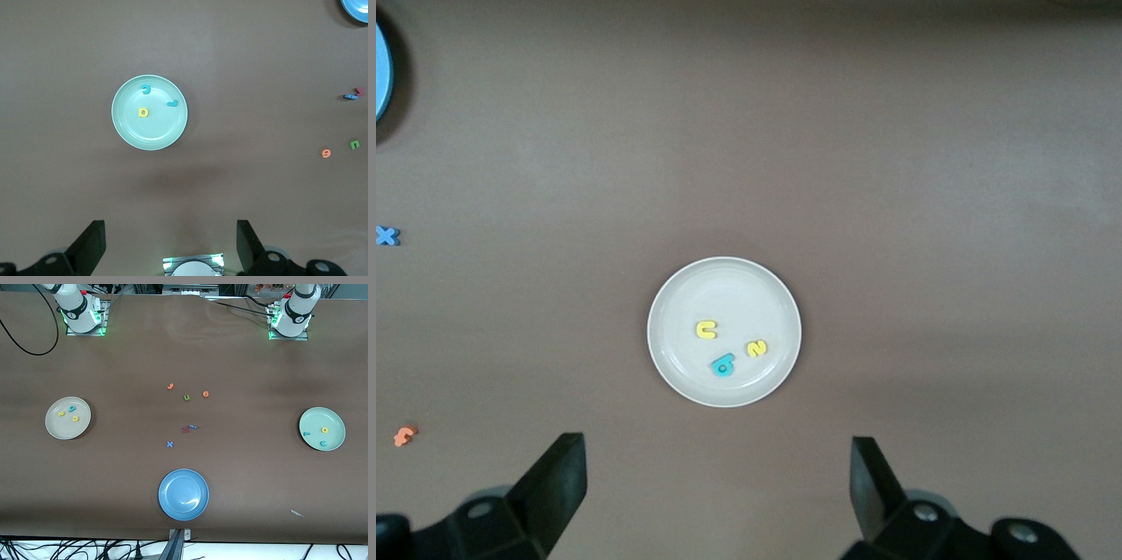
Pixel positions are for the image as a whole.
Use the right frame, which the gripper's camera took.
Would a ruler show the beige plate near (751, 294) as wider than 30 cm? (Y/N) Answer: N
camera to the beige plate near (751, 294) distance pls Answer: 59.4 cm
